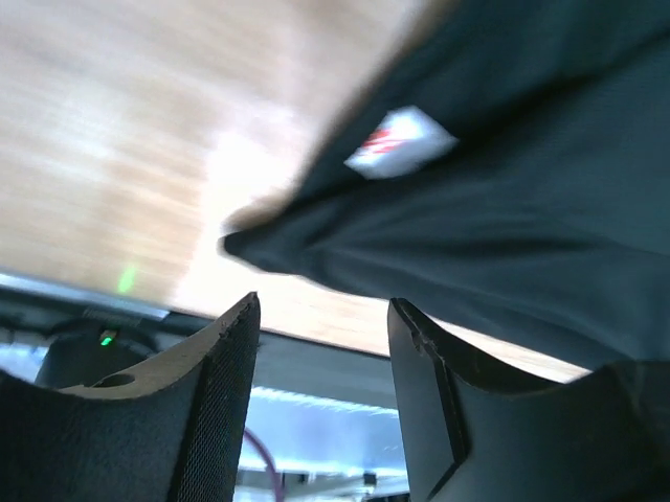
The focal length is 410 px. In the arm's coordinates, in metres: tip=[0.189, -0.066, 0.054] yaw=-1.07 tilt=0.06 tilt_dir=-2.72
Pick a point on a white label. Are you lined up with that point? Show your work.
White label: pixel (408, 140)
Where the gripper would land: (327, 216)
Gap right in the image ≈ 0.029 m
Gap up in the image ≈ 0.034 m
Image right, in the arm's axes = (cos(yaw), sin(yaw)) = (cos(-1.07), sin(-1.07)) = (0.480, -0.877)
Image up, in the arm's axes = (-sin(yaw), cos(yaw)) = (0.877, 0.480)
Move = gap right * image right + gap up * image up = 0.029 * (0.480, -0.877) + 0.034 * (0.877, 0.480) = (0.044, -0.009) m
Goal = tip + move = (0.189, -0.066) + (0.044, -0.009) = (0.233, -0.075) m
Distance to move = sqrt(0.044^2 + (-0.009)^2) = 0.045 m
Lined up (within 0.02 m)? 0.045 >= 0.02, so no
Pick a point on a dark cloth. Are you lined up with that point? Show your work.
Dark cloth: pixel (527, 237)
Where the gripper would land: (327, 216)
Gap right in the image ≈ 0.093 m
Gap up in the image ≈ -0.018 m
Image right, in the arm's axes = (cos(yaw), sin(yaw)) = (cos(-1.07), sin(-1.07)) = (0.480, -0.877)
Image up, in the arm's axes = (-sin(yaw), cos(yaw)) = (0.877, 0.480)
Move = gap right * image right + gap up * image up = 0.093 * (0.480, -0.877) + (-0.018) * (0.877, 0.480) = (0.029, -0.090) m
Goal = tip + move = (0.189, -0.066) + (0.029, -0.090) = (0.218, -0.156) m
Distance to move = sqrt(0.029^2 + (-0.090)^2) = 0.095 m
Lined up (within 0.02 m)? 0.095 >= 0.02, so no
